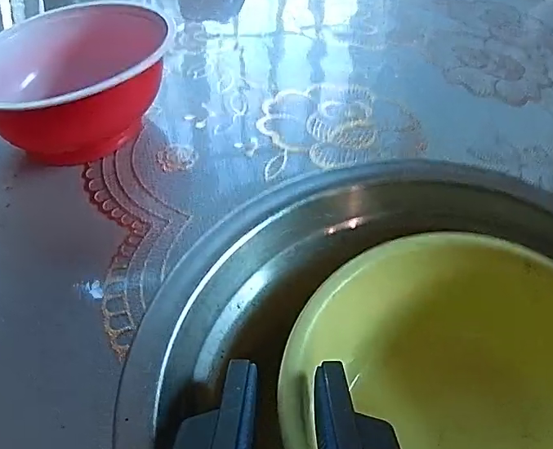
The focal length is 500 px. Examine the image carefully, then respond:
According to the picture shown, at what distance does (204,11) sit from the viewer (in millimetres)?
380

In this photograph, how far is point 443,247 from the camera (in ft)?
0.492

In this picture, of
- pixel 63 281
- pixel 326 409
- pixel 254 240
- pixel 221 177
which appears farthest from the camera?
pixel 221 177

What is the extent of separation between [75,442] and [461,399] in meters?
0.129

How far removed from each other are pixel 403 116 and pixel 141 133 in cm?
14.8

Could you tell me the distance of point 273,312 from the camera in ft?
0.453

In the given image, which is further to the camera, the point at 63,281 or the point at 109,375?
the point at 63,281

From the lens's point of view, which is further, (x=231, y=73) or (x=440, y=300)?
(x=231, y=73)

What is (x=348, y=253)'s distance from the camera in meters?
0.152

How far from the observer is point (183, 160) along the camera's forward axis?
9.67 inches

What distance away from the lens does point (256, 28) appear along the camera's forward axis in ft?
1.171

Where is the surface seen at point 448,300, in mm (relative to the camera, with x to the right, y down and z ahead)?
(55, 24, 154)

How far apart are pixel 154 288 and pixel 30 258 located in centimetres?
6.1

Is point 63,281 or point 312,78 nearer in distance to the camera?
point 63,281

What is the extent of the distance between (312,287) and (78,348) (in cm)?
9.2

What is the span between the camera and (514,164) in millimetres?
256

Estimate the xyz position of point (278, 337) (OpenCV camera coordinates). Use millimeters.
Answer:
(0, 31, 137)

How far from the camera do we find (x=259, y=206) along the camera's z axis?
14.6 centimetres

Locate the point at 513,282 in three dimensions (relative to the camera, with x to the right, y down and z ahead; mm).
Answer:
(76, 18, 148)

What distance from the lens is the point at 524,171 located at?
0.831 ft

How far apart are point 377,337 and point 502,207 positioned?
6.1 centimetres

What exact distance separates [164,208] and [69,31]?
138mm

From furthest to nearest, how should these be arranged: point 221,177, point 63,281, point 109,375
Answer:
point 221,177 → point 63,281 → point 109,375
